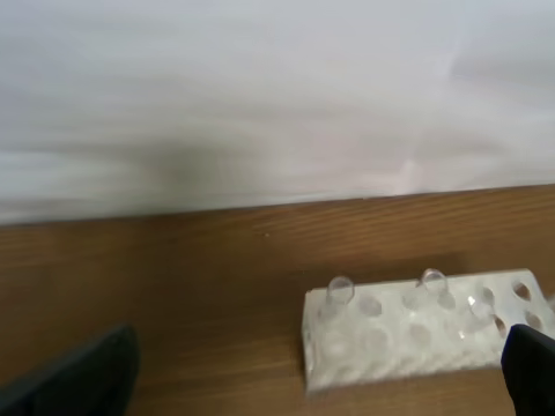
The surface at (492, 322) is 8.5 centimeters above the table.
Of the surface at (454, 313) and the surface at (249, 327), the surface at (454, 313) is higher.
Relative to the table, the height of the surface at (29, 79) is 16.9 centimeters.
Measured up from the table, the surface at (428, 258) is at 0.0 centimeters.
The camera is 34.0 centimeters above the table.
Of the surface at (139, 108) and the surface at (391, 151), the surface at (139, 108) is higher.
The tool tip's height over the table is 24.1 centimeters.
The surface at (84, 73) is 17.2 centimeters above the table.
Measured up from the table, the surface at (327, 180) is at 3.5 centimeters.
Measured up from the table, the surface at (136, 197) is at 2.3 centimeters.
